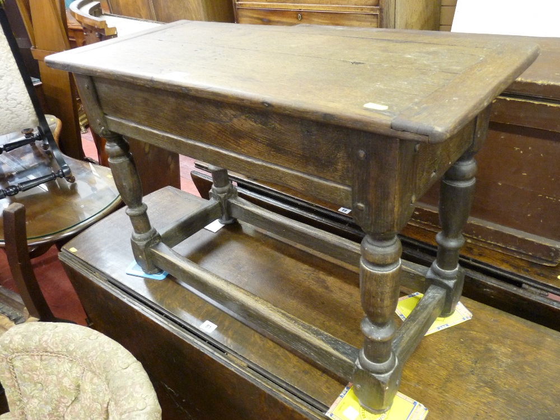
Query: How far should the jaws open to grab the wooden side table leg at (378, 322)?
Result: 5.9 cm.
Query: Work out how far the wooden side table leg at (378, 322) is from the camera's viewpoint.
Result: 117.2 cm.
